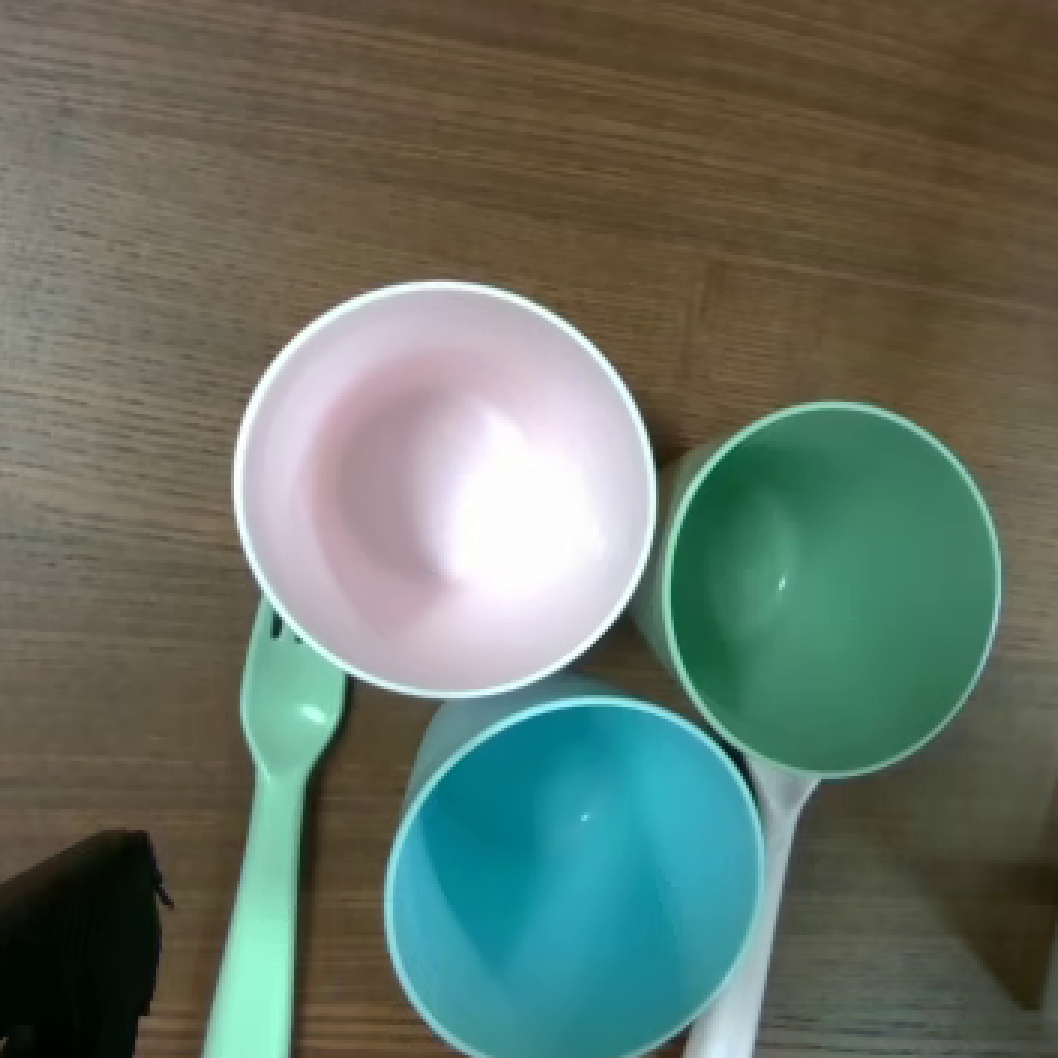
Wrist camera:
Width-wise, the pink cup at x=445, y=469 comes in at 0.08 m.
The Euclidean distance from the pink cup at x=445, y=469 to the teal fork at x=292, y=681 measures 0.07 m.
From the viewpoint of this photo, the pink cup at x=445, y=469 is 0.26 m away.
